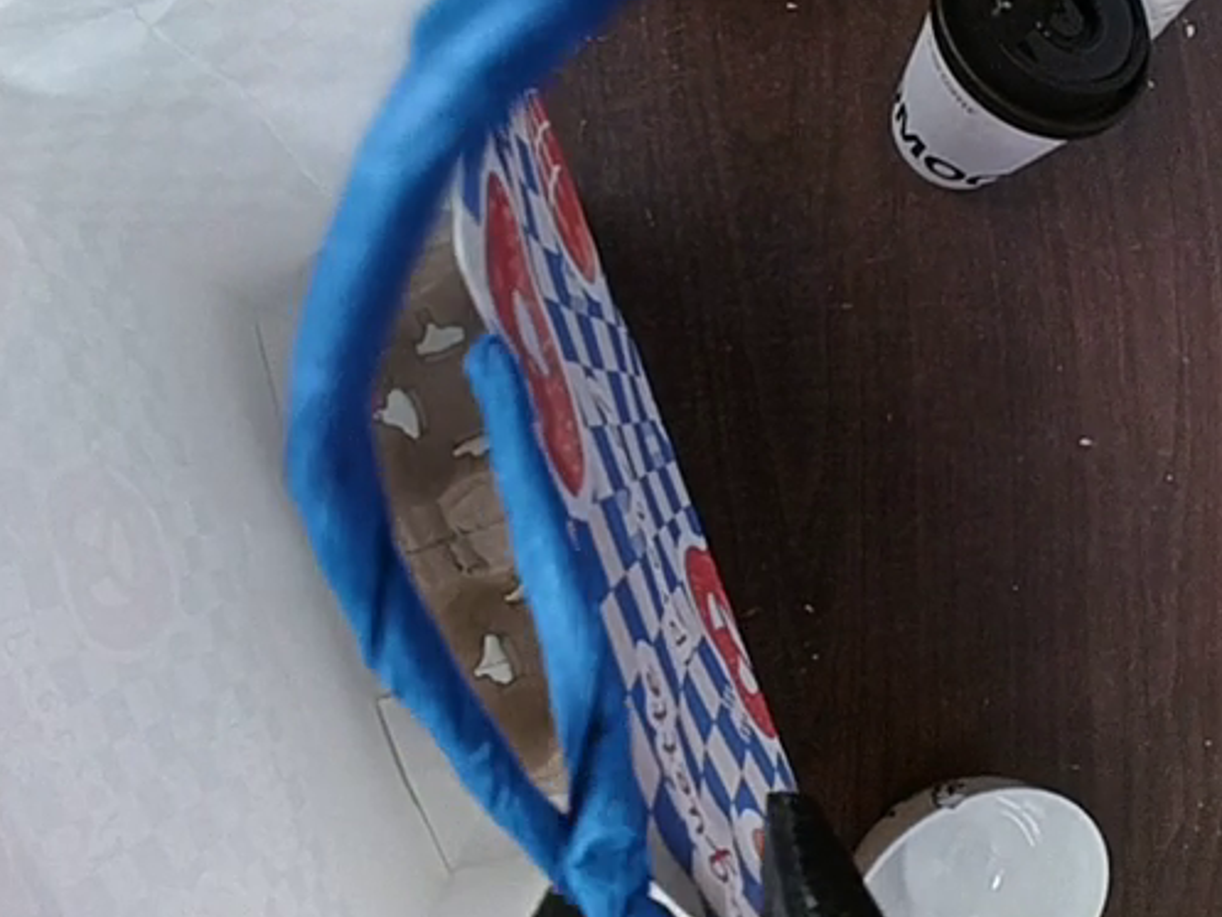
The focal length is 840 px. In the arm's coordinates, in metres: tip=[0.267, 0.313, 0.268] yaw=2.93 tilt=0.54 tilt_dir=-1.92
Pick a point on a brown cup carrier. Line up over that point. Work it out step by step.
Brown cup carrier: pixel (448, 522)
Going straight down, the gripper lands at: (660, 593)
Gap right in the image ≈ -0.090 m
Gap up in the image ≈ 0.030 m
Image right, in the arm's axes = (cos(yaw), sin(yaw)) = (cos(2.93), sin(2.93)) = (-0.978, 0.210)
Image up, in the arm's axes = (-sin(yaw), cos(yaw)) = (-0.210, -0.978)
Move = gap right × image right + gap up × image up = -0.090 × (-0.978, 0.210) + 0.030 × (-0.210, -0.978) = (0.082, -0.048) m
New position = tip + move = (0.267, 0.313) + (0.082, -0.048) = (0.349, 0.265) m
Length of the move = √(0.082² + (-0.048)²) = 0.095 m
Already lined up (within 0.02 m)? 0.095 ≥ 0.02, so no
